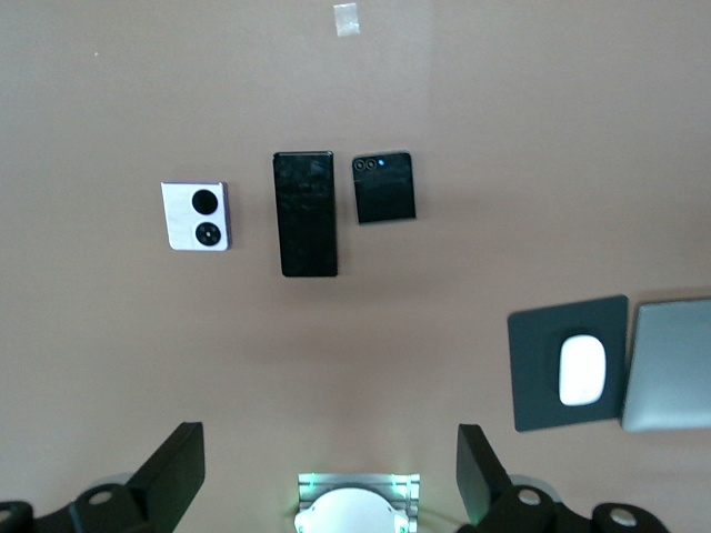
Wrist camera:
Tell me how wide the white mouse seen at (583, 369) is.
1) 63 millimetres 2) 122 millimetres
1) 63 millimetres
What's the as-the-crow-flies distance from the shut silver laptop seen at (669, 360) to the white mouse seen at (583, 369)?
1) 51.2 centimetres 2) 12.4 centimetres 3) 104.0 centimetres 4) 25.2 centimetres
2) 12.4 centimetres
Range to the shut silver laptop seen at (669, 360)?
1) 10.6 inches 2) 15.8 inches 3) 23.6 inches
3) 23.6 inches
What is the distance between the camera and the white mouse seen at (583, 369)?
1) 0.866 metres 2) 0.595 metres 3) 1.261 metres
2) 0.595 metres
